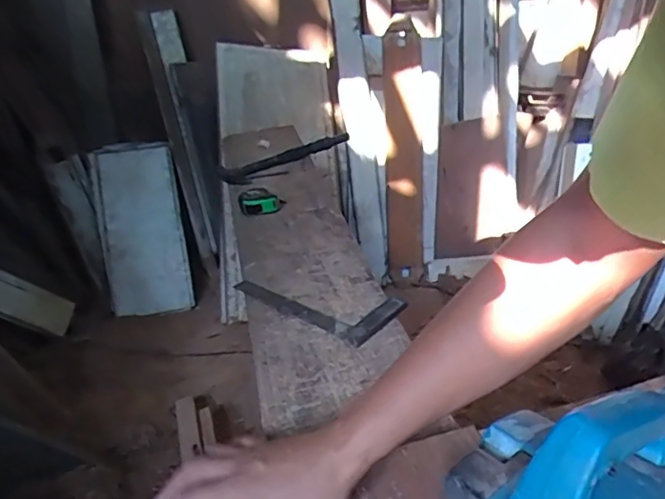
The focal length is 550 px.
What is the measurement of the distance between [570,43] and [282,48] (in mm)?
1228

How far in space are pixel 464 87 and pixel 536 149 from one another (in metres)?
0.469

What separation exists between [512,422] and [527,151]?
197.0 centimetres

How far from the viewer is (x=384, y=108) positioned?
1.938m

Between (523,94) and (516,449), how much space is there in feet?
6.738

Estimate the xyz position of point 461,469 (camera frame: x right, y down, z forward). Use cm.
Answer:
(9.4, 16.1, 40.2)

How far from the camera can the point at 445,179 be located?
2.065 meters

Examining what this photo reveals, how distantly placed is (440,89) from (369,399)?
67.57 inches

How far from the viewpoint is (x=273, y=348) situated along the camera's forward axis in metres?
0.724

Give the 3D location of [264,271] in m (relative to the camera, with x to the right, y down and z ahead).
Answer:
(-0.110, 0.036, 0.891)

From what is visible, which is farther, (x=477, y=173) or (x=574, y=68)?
(x=574, y=68)

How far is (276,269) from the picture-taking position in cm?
89.6

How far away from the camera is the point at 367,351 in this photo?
692 millimetres

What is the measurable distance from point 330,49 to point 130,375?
1.264m

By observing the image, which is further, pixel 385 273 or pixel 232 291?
pixel 385 273

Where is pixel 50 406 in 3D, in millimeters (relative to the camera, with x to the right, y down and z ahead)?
(-694, 385, 1354)

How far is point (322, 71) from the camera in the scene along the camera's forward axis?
204.5 cm

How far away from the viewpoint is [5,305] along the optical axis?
1626 millimetres

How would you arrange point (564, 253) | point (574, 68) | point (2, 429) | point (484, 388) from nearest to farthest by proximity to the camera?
point (564, 253) < point (484, 388) < point (2, 429) < point (574, 68)

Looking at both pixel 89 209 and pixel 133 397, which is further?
pixel 89 209

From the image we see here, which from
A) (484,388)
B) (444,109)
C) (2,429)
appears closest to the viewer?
(484,388)

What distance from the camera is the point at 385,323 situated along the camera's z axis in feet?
2.414

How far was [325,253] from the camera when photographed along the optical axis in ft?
2.960
